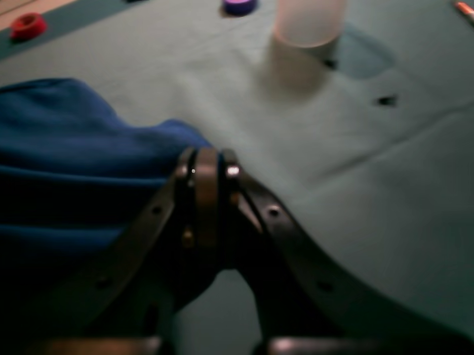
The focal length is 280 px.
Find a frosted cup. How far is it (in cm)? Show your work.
Location: (308, 28)
Edges: (275, 23), (342, 23)
Apparent span = 342 - 275 = 67 px
True span ≈ 7.7 cm
Depth = focal length · true span / apparent span = 280 · 7.7 / 67 = 32.2 cm
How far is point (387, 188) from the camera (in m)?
0.23
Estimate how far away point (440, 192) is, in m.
0.22
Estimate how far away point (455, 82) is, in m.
0.28
